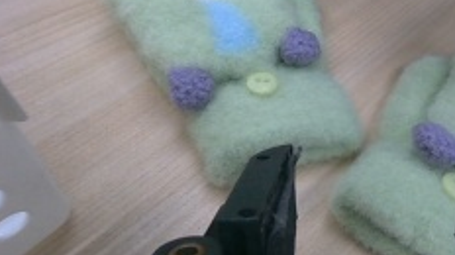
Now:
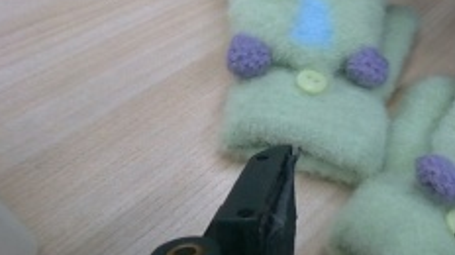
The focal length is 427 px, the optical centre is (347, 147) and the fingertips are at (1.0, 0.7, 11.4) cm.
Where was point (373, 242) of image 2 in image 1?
[374, 200]
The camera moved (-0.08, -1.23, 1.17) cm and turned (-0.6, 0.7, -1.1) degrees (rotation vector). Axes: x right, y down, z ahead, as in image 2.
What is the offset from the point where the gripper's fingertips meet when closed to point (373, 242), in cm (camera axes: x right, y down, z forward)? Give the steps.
In image 1: (374, 200)
Lens distortion: small
Without the rotation = (374, 200) rotated by (0.6, -0.7, 1.1) degrees = (368, 196)
Shift in y = 196 − 242 = -46 px
Pixels from centre = 196 − 147 = 49 px
Depth = (focal length × move down − pixels from centre × move ahead) ÷ shift = (427 × (-1.23) − 49 × 1.17) ÷ (-46) = (-525.21 − 57.33) ÷ (-46) = -582.54 ÷ (-46) = 12.7 cm
Right of the camera = (x − centre x) × depth ÷ focal length = (373 − 347) × 12.7 ÷ 427 = 0.8 cm
Down from the camera = (y − centre y) × depth ÷ focal length = (242 − 147) × 12.7 ÷ 427 = 2.8 cm
Offset = (right, down, depth) − fingertips = (0.8, 2.8, 12.7) − (1.0, 0.7, 11.4) = (-0.2, 2.1, 1.3) cm
Between the fingers? no
